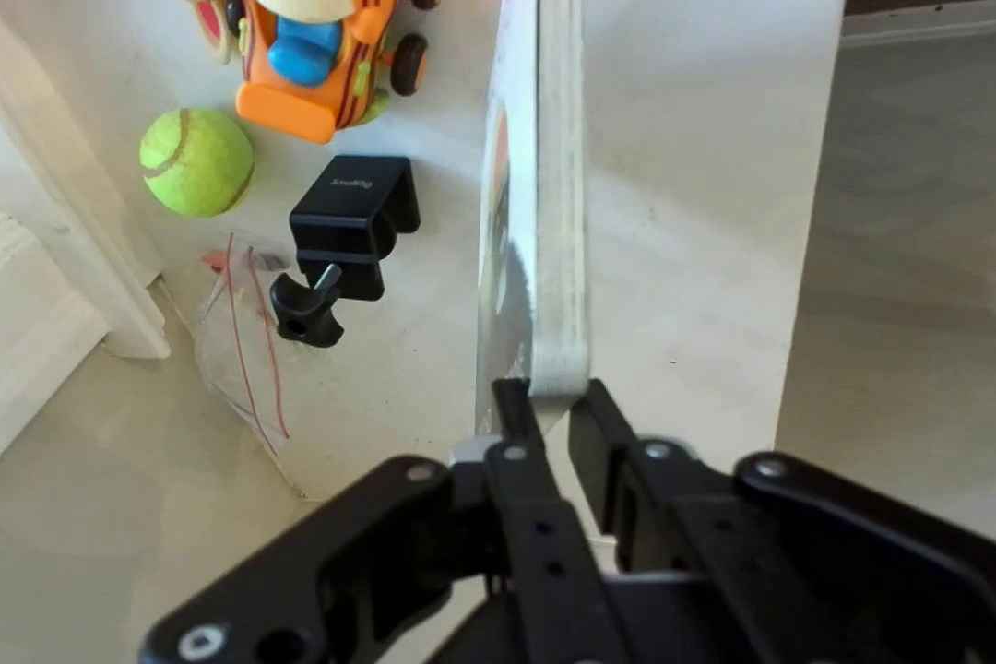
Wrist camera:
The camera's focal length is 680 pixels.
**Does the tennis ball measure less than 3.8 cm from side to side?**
No

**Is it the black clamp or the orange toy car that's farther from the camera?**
black clamp

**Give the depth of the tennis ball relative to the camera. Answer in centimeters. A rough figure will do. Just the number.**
39

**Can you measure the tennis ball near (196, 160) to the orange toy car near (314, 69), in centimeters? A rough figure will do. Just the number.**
11

